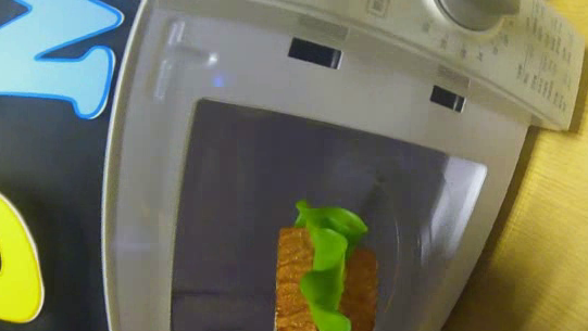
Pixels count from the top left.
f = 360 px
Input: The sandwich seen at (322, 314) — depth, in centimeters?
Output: 10.0 centimeters
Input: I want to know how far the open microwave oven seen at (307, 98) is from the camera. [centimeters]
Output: 14.4 centimeters
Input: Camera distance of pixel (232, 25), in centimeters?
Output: 12.0 centimeters
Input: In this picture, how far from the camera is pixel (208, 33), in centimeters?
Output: 11.9 centimeters
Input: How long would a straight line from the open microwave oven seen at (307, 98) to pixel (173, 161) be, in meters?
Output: 0.061 meters
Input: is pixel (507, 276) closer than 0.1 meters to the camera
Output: no
